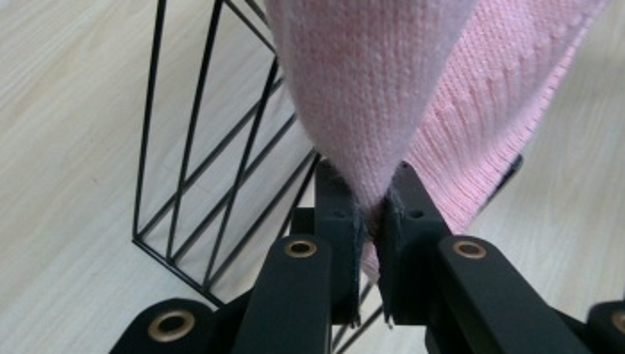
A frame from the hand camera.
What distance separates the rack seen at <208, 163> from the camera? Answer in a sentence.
The rack seen at <208, 163> lies at roughly 31.5 centimetres from the camera.

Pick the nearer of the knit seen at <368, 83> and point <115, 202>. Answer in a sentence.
When the knit seen at <368, 83> and point <115, 202> are compared by distance to the camera, the closer is the knit seen at <368, 83>.

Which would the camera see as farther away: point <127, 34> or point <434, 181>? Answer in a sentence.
Seen from the camera, of point <127, 34> and point <434, 181> the further one is point <127, 34>.

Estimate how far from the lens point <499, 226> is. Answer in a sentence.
In this image, the depth of point <499, 226> is roughly 31.5 centimetres.

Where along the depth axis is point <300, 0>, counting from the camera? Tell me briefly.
In camera coordinates, point <300, 0> has a depth of 7.0 centimetres.

